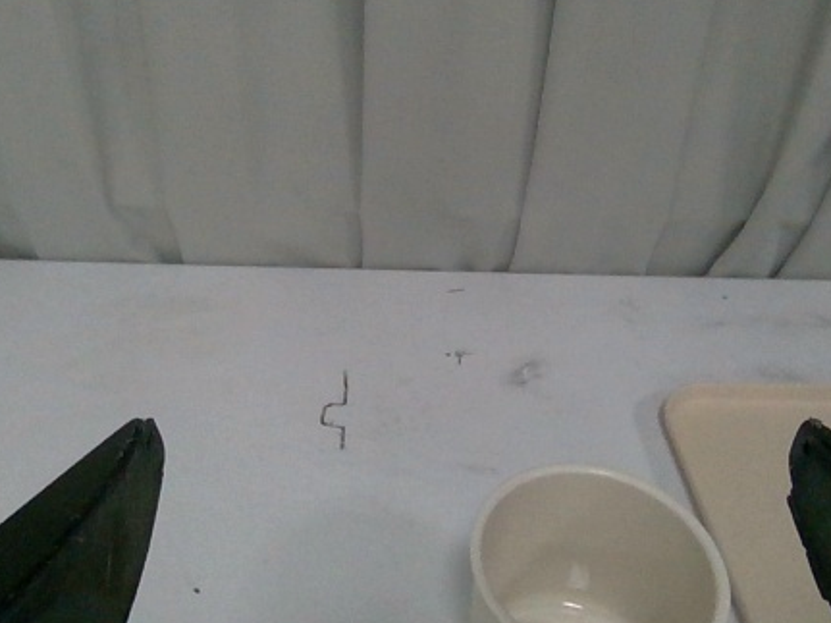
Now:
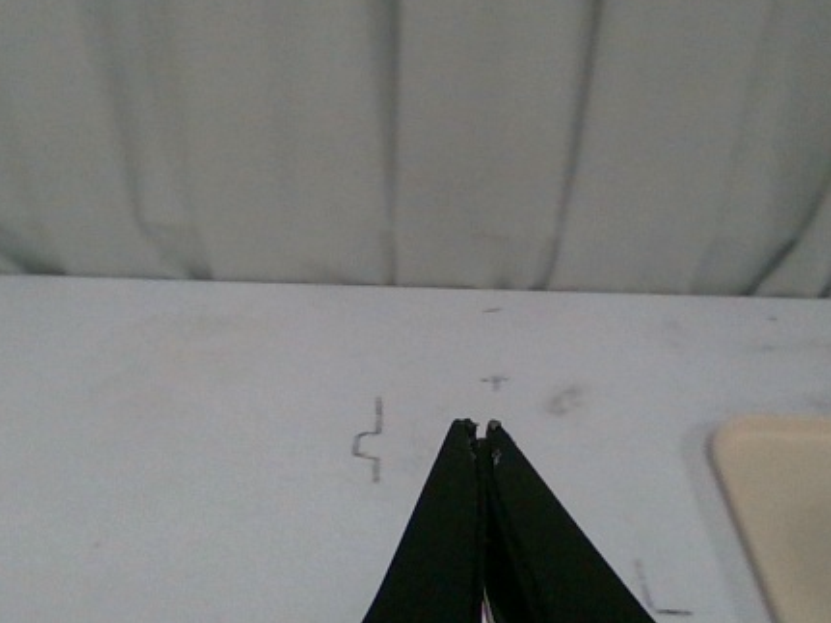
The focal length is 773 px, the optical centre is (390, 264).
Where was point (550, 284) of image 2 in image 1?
[512, 265]
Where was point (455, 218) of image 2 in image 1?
[420, 200]
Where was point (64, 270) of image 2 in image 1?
[35, 254]
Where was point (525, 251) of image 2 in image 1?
[487, 233]
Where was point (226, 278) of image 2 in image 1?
[196, 261]
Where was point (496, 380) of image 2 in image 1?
[459, 355]
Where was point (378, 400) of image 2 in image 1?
[345, 373]
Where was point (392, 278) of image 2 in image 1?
[359, 260]
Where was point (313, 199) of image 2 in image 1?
[281, 181]
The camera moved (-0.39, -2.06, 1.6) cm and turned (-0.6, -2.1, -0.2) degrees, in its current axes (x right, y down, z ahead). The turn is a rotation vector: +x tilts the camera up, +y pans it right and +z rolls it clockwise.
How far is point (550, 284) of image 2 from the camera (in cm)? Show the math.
Same point in image 1: (512, 265)
Lens distortion: small
Corrected for the turn = (512, 265) rotated by (0.6, 2.1, 0.2) degrees = (541, 257)
Parallax in y = 257 - 284 = -27 px
Pixels from centre = 257 - 264 = -7 px
Depth = (focal length * move down - pixels from centre * move ahead) / parallax = (773 * (-2.06) - (-7) * 1.6) / (-27) = (-1592.38 - (-11.2)) / (-27) = -1581.18 / (-27) = 58.6 cm
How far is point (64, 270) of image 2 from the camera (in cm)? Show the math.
Same point in image 1: (35, 254)
Lens distortion: small
Corrected for the turn = (35, 254) rotated by (0.6, 2.1, 0.2) degrees = (69, 245)
Parallax in y = 245 - 270 = -25 px
Pixels from centre = 245 - 264 = -19 px
Depth = (focal length * move down - pixels from centre * move ahead) / parallax = (773 * (-2.06) - (-19) * 1.6) / (-25) = (-1592.38 - (-30.4)) / (-25) = -1561.98 / (-25) = 62.5 cm
